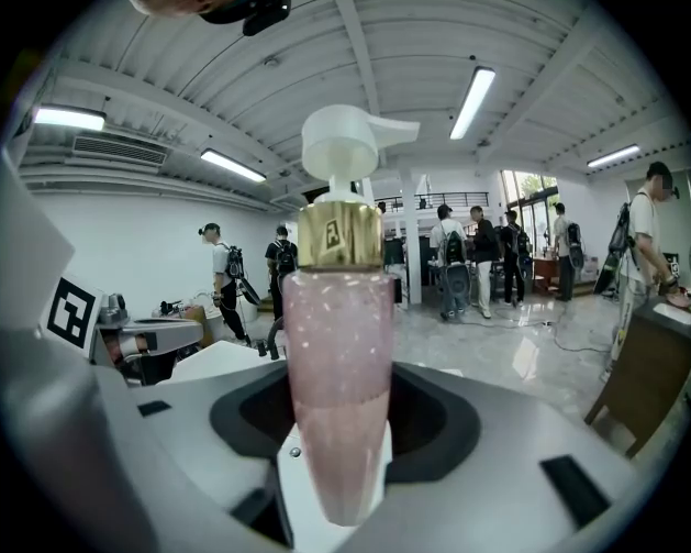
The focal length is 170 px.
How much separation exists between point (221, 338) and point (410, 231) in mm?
3823

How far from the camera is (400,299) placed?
9.171 ft

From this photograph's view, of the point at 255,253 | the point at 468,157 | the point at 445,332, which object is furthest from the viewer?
the point at 255,253

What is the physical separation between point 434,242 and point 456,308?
1078 mm

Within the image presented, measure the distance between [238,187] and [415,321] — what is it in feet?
14.425

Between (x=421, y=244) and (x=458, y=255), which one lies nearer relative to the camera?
(x=458, y=255)

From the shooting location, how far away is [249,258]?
3.662m

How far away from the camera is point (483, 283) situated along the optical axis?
6.864 ft

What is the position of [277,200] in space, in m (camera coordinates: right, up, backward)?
(-1.595, 1.781, -3.535)

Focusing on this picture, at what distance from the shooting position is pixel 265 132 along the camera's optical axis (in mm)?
1715

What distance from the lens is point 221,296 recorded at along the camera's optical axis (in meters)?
1.797

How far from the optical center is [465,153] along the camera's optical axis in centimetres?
238.4

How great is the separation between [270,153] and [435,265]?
3450 mm

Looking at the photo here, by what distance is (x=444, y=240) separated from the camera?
2.020m

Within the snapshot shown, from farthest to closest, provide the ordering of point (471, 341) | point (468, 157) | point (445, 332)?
point (468, 157), point (445, 332), point (471, 341)

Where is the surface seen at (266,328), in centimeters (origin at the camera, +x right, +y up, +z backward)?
(-136.2, -88.8, -262.4)

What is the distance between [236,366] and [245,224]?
371.1cm

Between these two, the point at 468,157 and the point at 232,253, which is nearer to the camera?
the point at 232,253

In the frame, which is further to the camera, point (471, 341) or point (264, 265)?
point (264, 265)

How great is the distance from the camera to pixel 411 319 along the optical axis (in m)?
2.469

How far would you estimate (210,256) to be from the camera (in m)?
2.707

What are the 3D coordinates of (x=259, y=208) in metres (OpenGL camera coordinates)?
(-2.206, 1.761, -3.827)

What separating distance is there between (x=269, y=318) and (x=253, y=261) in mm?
1577
